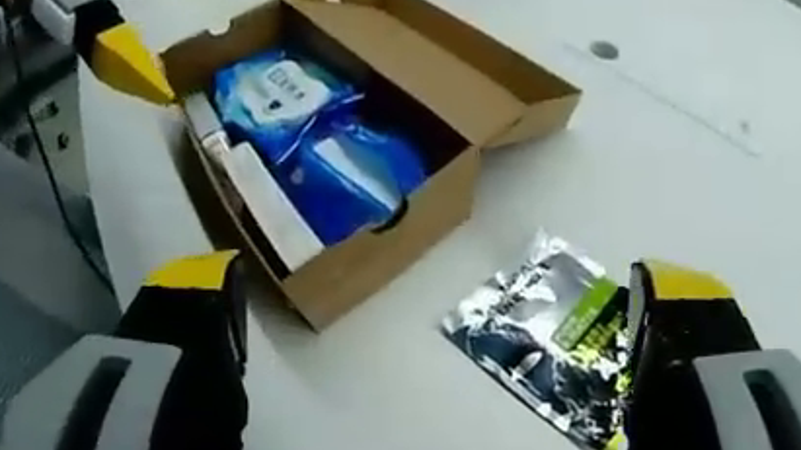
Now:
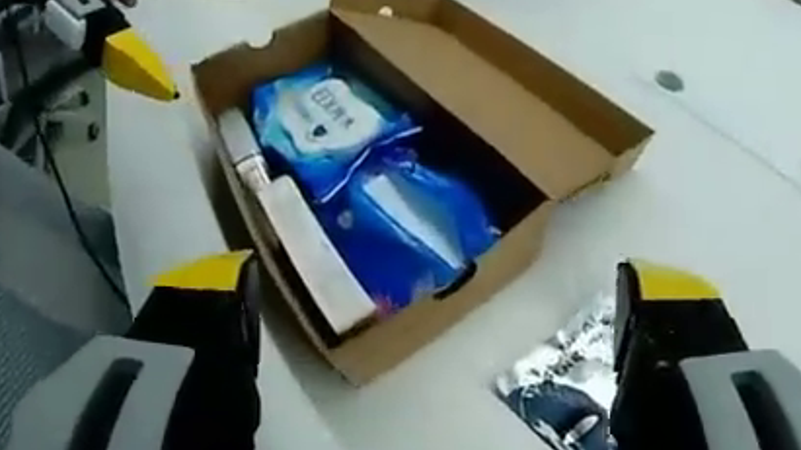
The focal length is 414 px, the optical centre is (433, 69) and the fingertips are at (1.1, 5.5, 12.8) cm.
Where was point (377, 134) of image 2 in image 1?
[325, 103]
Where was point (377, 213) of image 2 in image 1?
[324, 168]
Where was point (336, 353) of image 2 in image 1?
[287, 281]
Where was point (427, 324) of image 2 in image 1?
[373, 263]
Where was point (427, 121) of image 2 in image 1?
[369, 89]
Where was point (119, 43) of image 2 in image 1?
[110, 41]
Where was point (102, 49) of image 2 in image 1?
[91, 46]
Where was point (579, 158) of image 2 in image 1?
[502, 112]
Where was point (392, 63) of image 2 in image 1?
[339, 42]
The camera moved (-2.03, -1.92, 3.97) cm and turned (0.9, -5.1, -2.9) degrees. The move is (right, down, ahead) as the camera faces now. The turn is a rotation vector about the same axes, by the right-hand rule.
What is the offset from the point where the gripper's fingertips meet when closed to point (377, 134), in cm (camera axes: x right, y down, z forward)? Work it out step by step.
Same point in image 1: (325, 103)
Lens distortion: small
With the camera's turn undone = (325, 103) rotated by (-0.9, 5.1, 2.9) degrees = (362, 104)
Disparity in y = 104 - 134 = -30 px
Pixels from centre = 104 - 69 = 35 px
Depth = (focal length * move down - pixels from centre * move ahead) / disparity = (414 * (-1.92) - 35 * 3.97) / (-30) = (-794.88 - 138.95) / (-30) = -933.83 / (-30) = 31.1 cm
Right of the camera = (x - centre x) * depth / focal length = (377 - 433) * 31.1 / 414 = -4.2 cm
Down from the camera = (y - centre y) * depth / focal length = (134 - 69) * 31.1 / 414 = 4.9 cm
Offset = (right, down, depth) - fingertips = (-4.2, 4.9, 31.1) - (1.1, 5.5, 12.8) = (-5.3, -0.6, 18.3) cm
Is that point where the fingertips would close? no
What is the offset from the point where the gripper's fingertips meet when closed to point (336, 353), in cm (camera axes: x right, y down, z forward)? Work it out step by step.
Same point in image 1: (287, 281)
Lens distortion: too large to triangulate
Estimated depth: about 15.2 cm
Right of the camera: about -4.4 cm
Down from the camera: about 13.0 cm
Offset = (right, down, depth) - fingertips = (-4.4, 13.0, 15.2) - (1.1, 5.5, 12.8) = (-5.5, 7.5, 2.4) cm
Is that point where the fingertips would close? no
